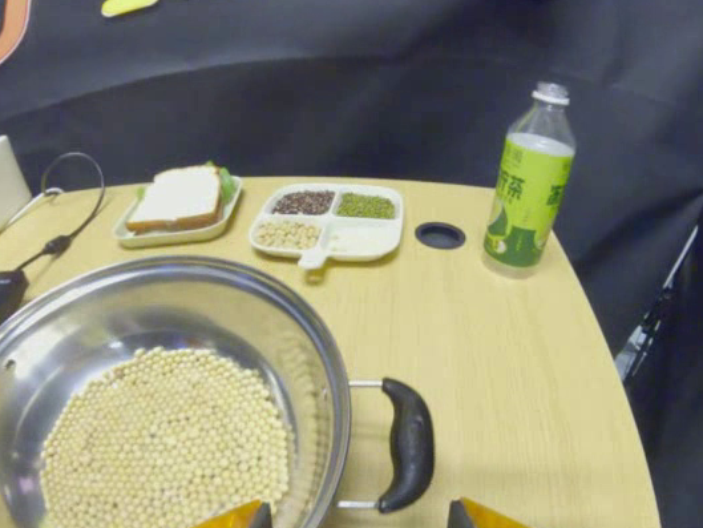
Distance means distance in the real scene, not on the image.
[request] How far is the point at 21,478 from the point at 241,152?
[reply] 63.7 cm.
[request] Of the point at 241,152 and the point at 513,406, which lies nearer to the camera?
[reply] The point at 513,406.
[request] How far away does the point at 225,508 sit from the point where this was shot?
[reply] 20.9 cm.
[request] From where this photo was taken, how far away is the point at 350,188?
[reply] 54.0 cm.
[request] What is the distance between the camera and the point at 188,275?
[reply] 30.2 cm.
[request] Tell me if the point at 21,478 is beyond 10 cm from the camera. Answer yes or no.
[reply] Yes.
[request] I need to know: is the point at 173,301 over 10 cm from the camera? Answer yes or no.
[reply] Yes.
